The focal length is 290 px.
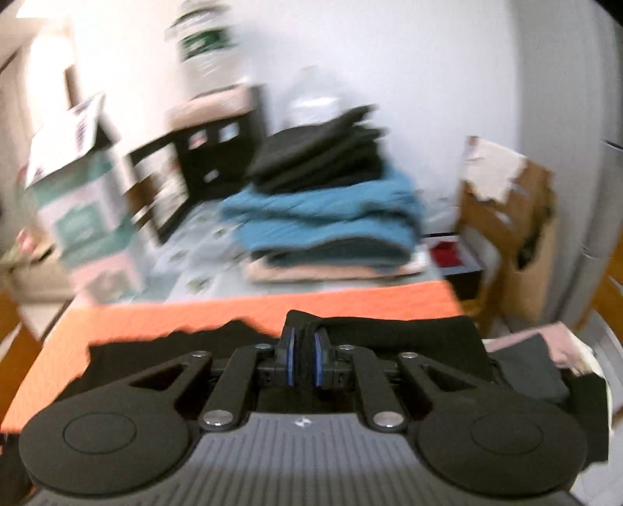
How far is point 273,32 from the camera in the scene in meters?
0.74

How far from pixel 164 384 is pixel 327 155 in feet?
1.33

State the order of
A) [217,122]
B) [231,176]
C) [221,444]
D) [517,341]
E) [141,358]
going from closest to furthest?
[221,444] → [141,358] → [517,341] → [217,122] → [231,176]

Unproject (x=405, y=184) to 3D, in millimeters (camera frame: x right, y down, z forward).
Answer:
(154, -123, 413)

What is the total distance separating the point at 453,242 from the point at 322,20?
908 millimetres

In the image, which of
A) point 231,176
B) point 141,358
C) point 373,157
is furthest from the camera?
point 231,176

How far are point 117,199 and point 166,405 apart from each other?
557 millimetres

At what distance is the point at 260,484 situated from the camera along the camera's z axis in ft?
0.12

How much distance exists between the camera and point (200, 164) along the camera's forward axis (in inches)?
34.47

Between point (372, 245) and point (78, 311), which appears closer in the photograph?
point (372, 245)

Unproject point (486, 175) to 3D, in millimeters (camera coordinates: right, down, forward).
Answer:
(634, -312, 831)

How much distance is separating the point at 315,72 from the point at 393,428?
0.96m

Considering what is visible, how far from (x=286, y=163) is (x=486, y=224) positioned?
31.30 inches

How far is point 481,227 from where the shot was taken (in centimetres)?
89.7

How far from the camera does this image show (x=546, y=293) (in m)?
0.65

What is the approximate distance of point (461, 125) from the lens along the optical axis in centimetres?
91.0

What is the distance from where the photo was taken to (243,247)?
0.44 m

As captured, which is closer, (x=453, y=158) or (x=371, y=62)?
(x=371, y=62)

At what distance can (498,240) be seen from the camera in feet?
2.63

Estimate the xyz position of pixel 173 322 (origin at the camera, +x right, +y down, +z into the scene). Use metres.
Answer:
(-0.226, 0.099, 0.454)

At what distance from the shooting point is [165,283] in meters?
0.56

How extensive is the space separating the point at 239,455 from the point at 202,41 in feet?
3.11
